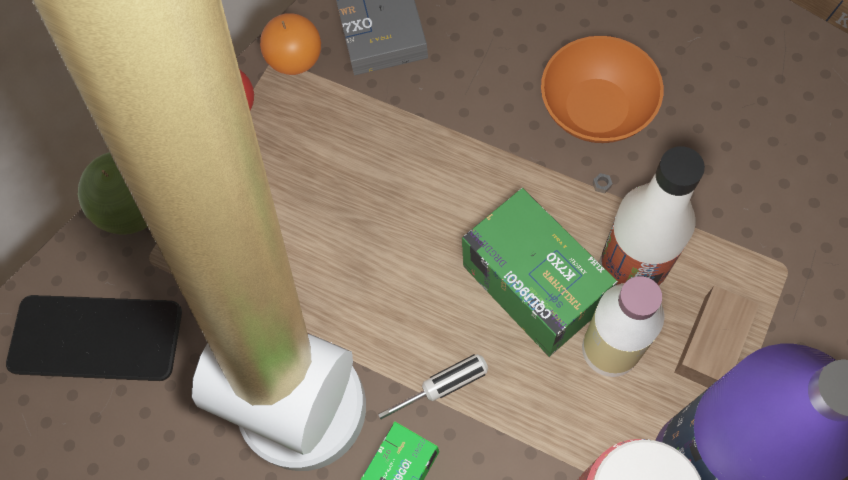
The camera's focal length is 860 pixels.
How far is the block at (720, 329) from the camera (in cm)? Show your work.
True size ~ 8.5 cm
Opposite edges: (698, 383), (735, 294)
Size in the image = sqrt((735 - 698)**2 + (383 - 294)**2) = 96 px
Depth = focal length * true size / size in the image = 860 * 8.5 / 96 = 76.1 cm
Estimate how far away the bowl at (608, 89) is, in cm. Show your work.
True size ~ 11.6 cm
Opposite edges: (541, 89), (662, 89)
Size in the image = 662 - 541 = 121 px
Depth = focal length * true size / size in the image = 860 * 11.6 / 121 = 82.4 cm
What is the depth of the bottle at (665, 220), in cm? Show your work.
True size ~ 5.8 cm
Opposite edges: (621, 204), (693, 231)
Size in the image = sqrt((693 - 621)**2 + (231 - 204)**2) = 77 px
Depth = focal length * true size / size in the image = 860 * 5.8 / 77 = 64.8 cm
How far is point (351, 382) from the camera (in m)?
0.751
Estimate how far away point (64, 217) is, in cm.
120.1
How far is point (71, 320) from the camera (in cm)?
81.6
